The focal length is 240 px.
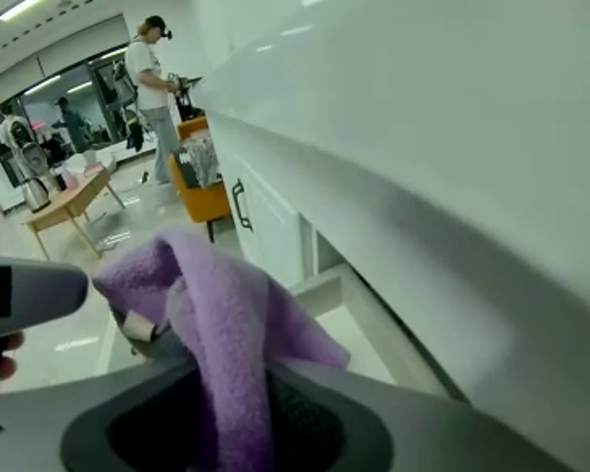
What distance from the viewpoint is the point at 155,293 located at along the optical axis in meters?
0.110

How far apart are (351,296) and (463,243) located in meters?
0.191

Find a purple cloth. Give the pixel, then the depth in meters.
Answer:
[219, 327], 0.082 meters

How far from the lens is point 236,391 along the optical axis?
7.3cm

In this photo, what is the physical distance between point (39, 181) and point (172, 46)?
3.142 meters

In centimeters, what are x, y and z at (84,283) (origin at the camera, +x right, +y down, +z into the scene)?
(-11.2, 2.7, 10.1)

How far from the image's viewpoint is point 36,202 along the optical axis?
97.7cm

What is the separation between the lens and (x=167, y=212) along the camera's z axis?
1.686 metres

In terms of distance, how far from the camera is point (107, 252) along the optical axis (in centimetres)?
132.0

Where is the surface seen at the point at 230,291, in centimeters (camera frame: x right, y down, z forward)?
(-2.5, 2.2, 9.2)

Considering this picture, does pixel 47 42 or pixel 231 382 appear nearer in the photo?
pixel 231 382

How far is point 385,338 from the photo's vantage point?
0.683ft

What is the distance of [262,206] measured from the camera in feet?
1.212

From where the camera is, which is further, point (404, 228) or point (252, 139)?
point (252, 139)

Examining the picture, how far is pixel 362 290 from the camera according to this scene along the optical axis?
0.799ft

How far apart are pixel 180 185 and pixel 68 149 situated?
13.064 ft

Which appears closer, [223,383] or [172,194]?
[223,383]

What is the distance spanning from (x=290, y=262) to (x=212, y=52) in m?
3.062
